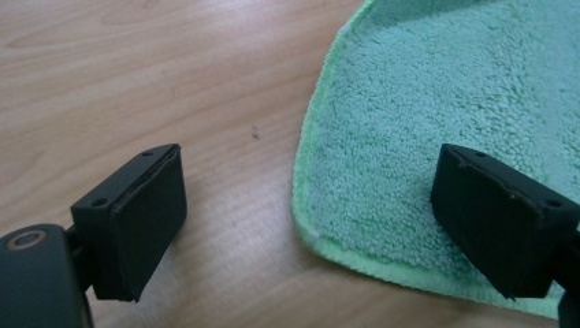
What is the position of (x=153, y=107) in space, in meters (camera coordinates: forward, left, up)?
(0.118, 0.054, 0.023)

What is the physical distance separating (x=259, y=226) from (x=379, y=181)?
0.138ft

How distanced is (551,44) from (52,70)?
21.0 centimetres

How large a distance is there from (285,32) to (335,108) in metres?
0.053

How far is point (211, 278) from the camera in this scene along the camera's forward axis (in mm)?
92

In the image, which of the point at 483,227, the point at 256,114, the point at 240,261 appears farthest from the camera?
the point at 256,114

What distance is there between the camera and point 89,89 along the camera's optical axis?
12.1 centimetres

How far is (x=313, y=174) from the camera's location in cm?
9.7

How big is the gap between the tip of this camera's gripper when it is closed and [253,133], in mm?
21

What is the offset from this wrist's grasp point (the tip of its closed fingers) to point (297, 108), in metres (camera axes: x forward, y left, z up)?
(0.011, 0.002, 0.017)

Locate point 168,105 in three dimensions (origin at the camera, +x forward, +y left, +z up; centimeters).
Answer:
(11.8, 4.8, 2.3)

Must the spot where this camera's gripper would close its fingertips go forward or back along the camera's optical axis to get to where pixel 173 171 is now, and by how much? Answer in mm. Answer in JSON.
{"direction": "back", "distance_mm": 26}

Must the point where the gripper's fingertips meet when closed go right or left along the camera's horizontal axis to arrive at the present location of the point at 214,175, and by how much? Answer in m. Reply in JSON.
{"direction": "left", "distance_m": 0.032}

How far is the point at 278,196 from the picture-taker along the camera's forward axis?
0.103 m

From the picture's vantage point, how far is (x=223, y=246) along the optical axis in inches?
3.79

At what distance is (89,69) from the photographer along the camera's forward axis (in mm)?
125

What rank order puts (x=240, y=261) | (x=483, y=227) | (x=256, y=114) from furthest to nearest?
(x=256, y=114), (x=240, y=261), (x=483, y=227)

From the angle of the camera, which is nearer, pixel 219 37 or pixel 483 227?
pixel 483 227

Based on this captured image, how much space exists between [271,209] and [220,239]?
0.063 ft

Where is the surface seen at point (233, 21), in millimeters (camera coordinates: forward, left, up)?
(138, 27, 67)

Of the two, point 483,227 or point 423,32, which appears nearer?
point 483,227

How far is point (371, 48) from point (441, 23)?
0.036 metres

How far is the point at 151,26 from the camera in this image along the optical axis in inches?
5.35

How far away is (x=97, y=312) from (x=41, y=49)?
11.5 cm

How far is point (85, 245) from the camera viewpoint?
61 millimetres

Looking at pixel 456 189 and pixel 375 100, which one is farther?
pixel 375 100

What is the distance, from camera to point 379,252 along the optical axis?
8.7cm
